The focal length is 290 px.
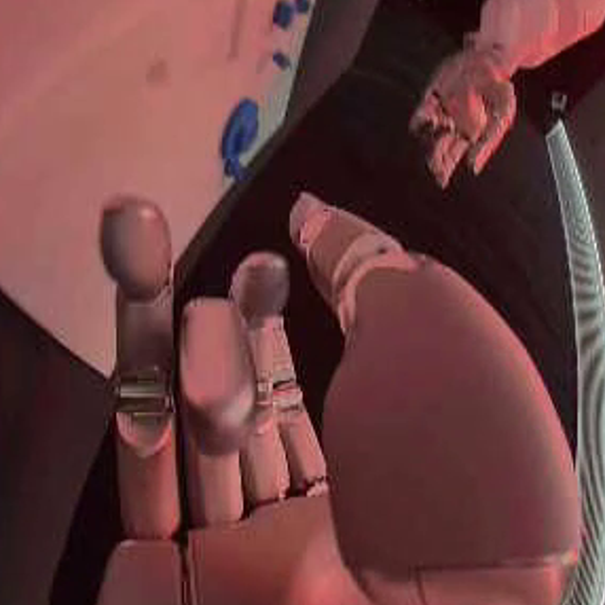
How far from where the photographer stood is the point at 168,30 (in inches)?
5.55

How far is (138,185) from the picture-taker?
0.197 m

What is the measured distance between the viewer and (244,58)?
23.6 centimetres

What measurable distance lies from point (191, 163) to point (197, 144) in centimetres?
1.7

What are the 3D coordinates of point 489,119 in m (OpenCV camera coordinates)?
(0.241, -0.201, 0.300)

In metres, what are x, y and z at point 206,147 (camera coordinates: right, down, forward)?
(-0.099, -0.126, 0.268)

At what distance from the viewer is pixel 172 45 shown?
0.152 metres

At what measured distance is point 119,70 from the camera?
126 millimetres

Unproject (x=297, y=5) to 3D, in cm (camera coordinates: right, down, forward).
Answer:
(-1.2, -24.6, 23.9)

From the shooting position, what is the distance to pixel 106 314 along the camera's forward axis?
22.6cm

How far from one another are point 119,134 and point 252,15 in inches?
5.67

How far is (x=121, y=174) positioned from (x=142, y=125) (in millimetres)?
30

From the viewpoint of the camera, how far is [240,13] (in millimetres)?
190

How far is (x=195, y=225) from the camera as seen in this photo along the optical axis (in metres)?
0.336

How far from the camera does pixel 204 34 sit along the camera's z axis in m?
0.172
